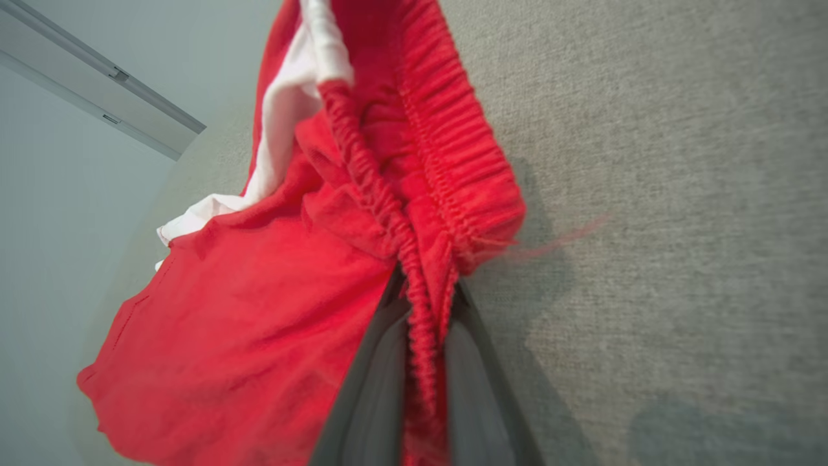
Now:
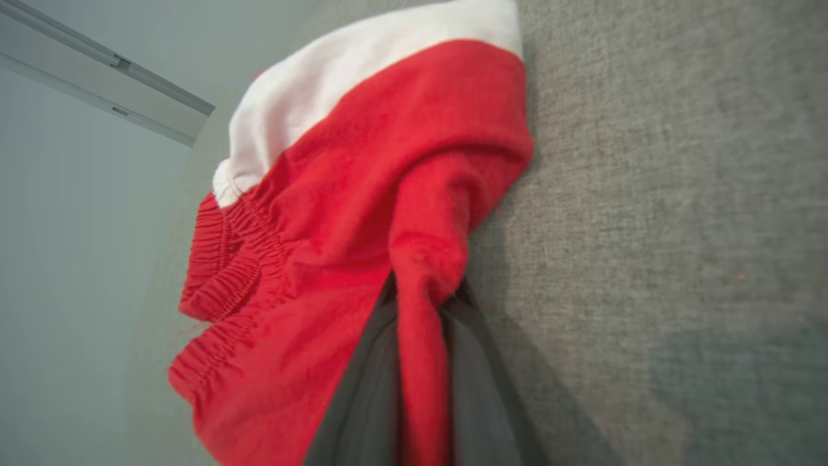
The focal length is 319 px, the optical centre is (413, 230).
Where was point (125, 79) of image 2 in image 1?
[120, 90]
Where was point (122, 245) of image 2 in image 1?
[90, 248]
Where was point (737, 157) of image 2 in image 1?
[535, 212]
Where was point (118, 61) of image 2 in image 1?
[116, 72]
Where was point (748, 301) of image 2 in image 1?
[527, 302]
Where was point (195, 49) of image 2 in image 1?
[193, 72]
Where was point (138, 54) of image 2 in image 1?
[137, 69]
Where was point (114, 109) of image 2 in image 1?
[105, 116]
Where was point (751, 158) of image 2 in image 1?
[542, 214]
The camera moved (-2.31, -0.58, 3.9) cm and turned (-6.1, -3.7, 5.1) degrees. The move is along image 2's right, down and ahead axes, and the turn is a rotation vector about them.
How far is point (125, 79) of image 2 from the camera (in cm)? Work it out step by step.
In image 1: (120, 90)
Lens distortion: too large to triangulate
Depth ~ 70.5 cm
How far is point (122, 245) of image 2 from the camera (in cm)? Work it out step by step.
In image 1: (90, 248)
Lens distortion: too large to triangulate
Depth ~ 66.3 cm
